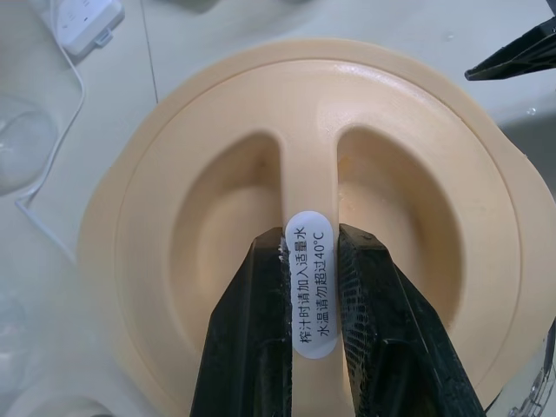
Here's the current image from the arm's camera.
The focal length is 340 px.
Euclidean distance the spot at pixel (x=514, y=122) to the lid at (x=217, y=191) (cm) = 27.4
range to the lid at (x=217, y=191) (cm) = 11.3
the spot at pixel (x=514, y=122) camera depth (cm) = 27.4
depth separation the spot at pixel (x=233, y=244) to the spot at pixel (x=7, y=307) (cm) = 24.5
